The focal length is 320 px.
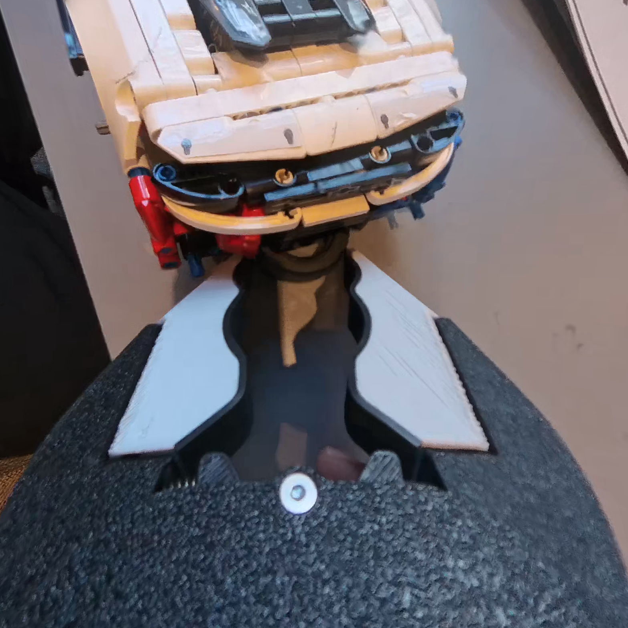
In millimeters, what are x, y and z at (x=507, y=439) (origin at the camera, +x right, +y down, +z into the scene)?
(38, 24, 68)

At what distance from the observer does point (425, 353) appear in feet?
0.282

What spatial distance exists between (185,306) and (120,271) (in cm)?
6.8

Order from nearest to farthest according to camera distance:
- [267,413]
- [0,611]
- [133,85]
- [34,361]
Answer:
[0,611] < [133,85] < [267,413] < [34,361]

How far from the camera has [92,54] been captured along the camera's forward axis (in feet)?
0.266

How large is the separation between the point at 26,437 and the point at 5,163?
259 mm

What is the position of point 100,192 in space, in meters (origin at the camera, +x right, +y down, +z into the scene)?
(-0.102, -0.059, 0.145)

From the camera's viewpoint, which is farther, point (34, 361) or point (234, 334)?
point (34, 361)

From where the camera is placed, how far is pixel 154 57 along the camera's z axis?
0.078m

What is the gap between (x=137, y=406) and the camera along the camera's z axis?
7.0 cm

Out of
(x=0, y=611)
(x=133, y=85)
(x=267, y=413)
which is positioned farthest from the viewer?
(x=267, y=413)

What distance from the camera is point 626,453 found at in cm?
16.6

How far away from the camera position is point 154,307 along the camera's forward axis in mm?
144

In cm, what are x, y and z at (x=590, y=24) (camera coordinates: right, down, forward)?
(16.2, -17.1, 18.2)

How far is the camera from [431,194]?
123mm

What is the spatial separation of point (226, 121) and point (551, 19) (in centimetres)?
24.8

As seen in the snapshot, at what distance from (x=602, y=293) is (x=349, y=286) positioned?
0.473 ft

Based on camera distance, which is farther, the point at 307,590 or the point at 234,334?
the point at 234,334

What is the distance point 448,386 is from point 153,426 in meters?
0.065

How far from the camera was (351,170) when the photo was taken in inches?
3.70

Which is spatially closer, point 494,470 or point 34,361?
point 494,470

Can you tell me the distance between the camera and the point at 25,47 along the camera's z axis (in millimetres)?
147

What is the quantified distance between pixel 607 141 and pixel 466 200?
0.101 metres
